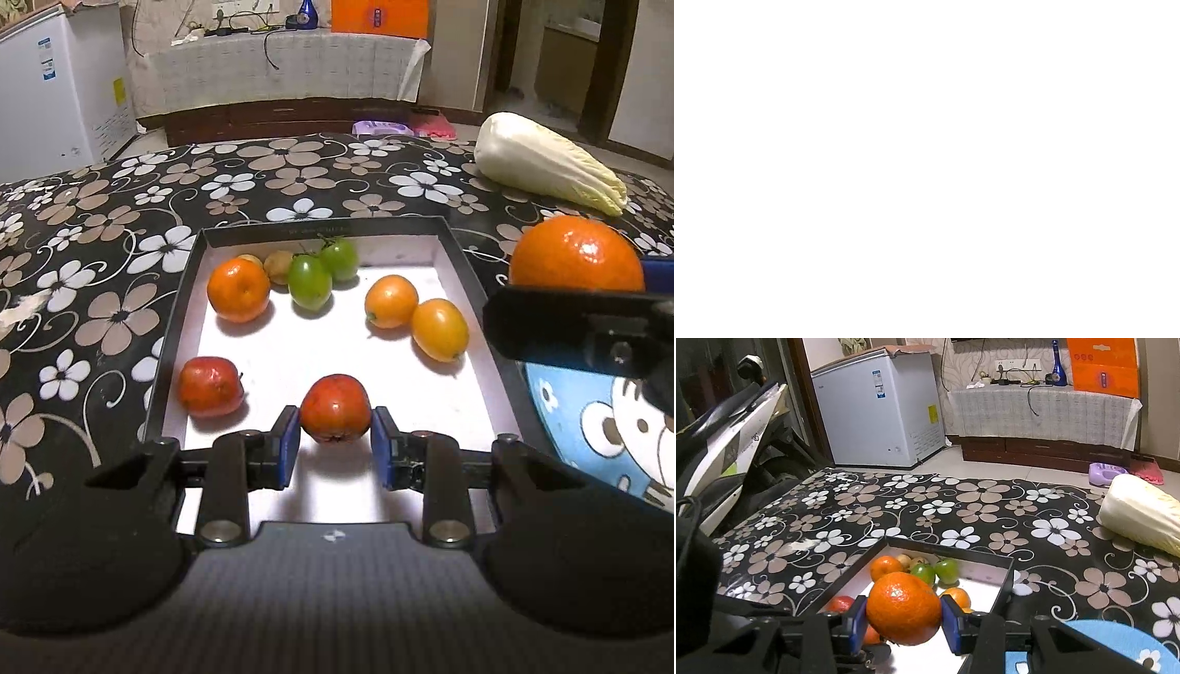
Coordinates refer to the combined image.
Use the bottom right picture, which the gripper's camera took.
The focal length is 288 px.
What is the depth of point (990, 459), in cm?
182.3
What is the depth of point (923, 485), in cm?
59.6
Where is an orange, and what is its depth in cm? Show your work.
Location: (903, 609)
Opposite edges: (890, 641), (918, 577)
Span in the image = sqrt((918 - 890)**2 + (641 - 577)**2) = 70 px
Real span ~ 3.2 cm
Depth = focal length * real span / span in the image = 288 * 3.2 / 70 = 13.2 cm
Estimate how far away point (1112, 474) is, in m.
1.232
